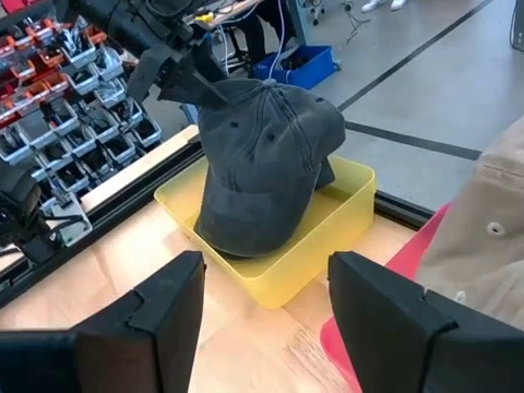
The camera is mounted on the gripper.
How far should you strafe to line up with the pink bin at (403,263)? Right: 5.3 inches
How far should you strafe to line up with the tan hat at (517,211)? Right: 5.4 inches
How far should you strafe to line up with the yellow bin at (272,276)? Right: 1.0 inches
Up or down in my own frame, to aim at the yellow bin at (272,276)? Down
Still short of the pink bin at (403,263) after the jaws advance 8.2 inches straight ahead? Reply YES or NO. NO
